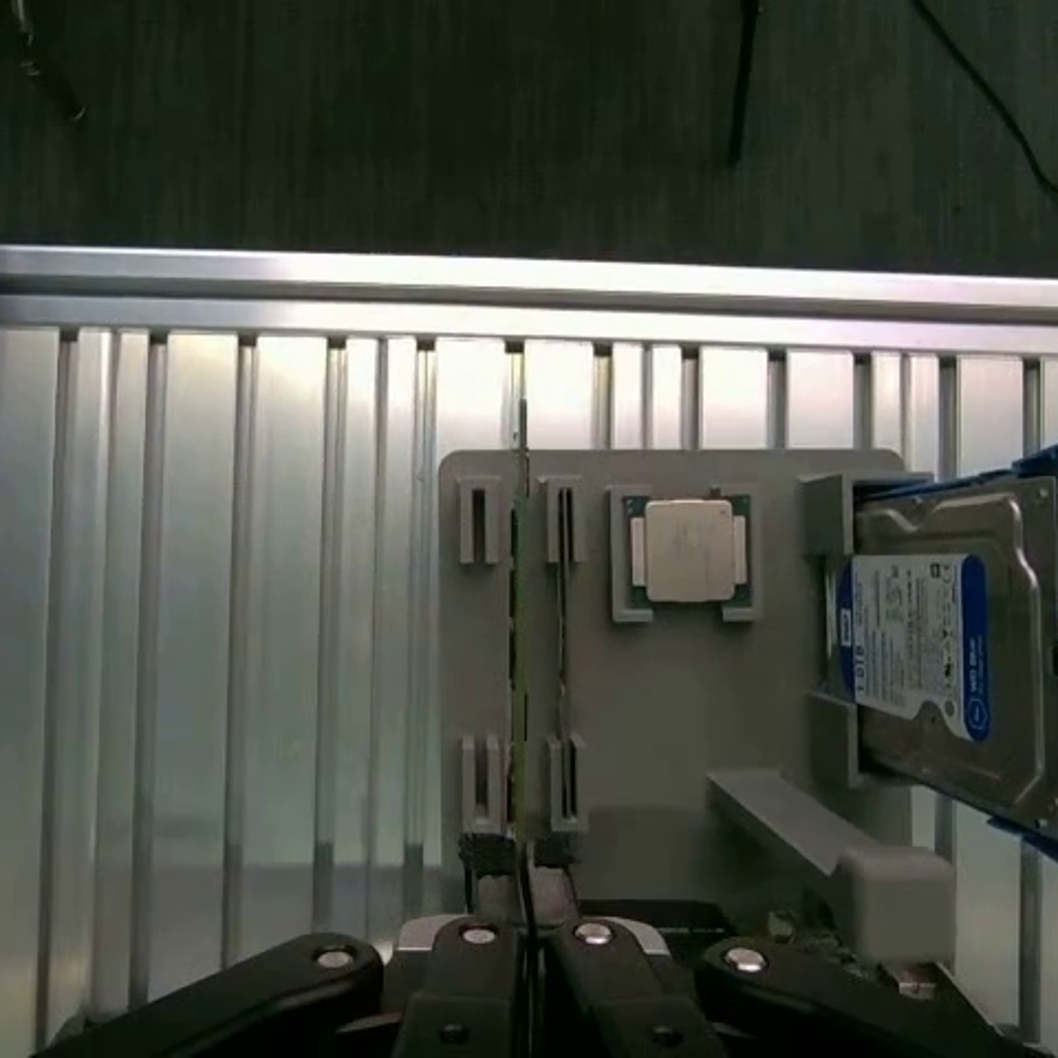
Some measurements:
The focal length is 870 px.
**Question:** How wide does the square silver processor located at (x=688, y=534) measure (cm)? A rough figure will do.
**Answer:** 4

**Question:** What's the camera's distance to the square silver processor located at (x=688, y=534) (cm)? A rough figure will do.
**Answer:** 37

